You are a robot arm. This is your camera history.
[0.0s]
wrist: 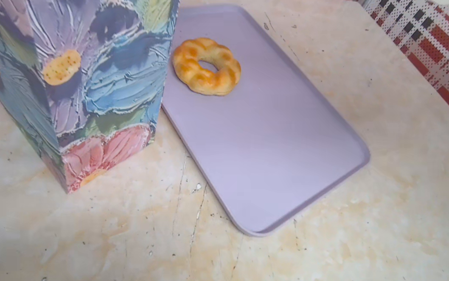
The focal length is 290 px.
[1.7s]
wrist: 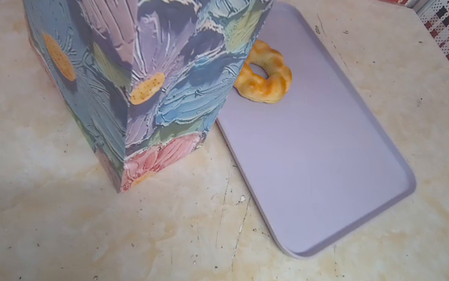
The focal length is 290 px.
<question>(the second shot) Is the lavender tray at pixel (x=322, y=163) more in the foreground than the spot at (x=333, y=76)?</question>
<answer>Yes</answer>
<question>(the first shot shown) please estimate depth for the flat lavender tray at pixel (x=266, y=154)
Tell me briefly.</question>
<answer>It's 39 cm away.</answer>
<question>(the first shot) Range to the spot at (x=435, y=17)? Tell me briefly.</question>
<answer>About 71 cm.</answer>
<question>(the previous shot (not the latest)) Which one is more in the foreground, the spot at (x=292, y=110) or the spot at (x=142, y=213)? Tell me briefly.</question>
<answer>The spot at (x=142, y=213) is the nearer one.</answer>
